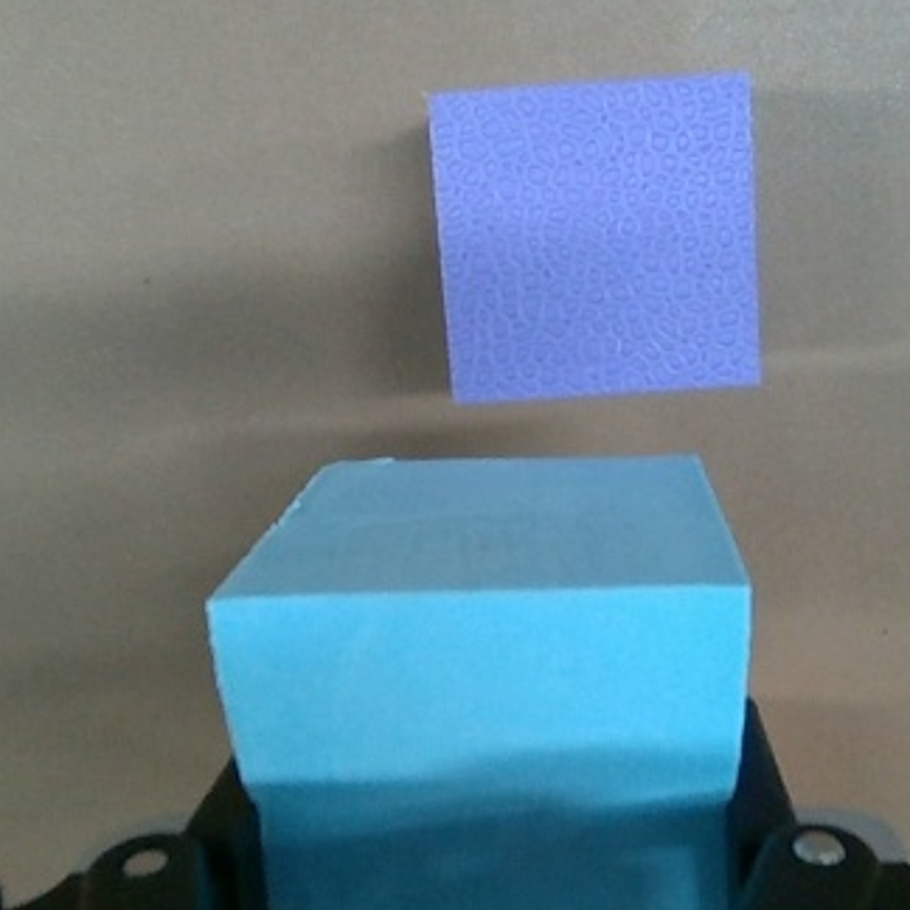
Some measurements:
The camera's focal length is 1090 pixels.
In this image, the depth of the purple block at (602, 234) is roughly 20.3 cm.
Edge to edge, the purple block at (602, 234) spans 5.9 cm.
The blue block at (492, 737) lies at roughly 12.3 cm from the camera.
